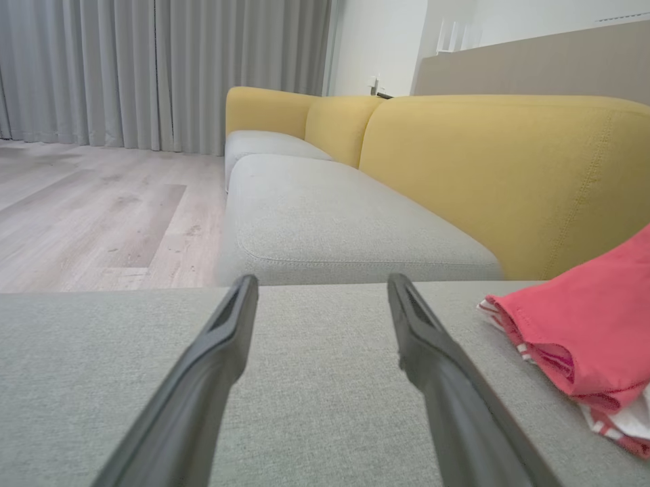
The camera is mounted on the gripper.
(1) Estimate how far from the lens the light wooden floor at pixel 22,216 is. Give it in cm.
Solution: 135.1 cm
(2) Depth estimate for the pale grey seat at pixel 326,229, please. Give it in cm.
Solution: 62.8 cm
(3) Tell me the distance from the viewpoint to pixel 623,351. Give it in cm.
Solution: 23.5 cm
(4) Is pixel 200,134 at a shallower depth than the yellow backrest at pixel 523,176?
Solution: no
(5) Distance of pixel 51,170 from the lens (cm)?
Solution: 206.4 cm
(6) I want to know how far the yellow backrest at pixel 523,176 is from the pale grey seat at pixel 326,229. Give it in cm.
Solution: 45.4 cm
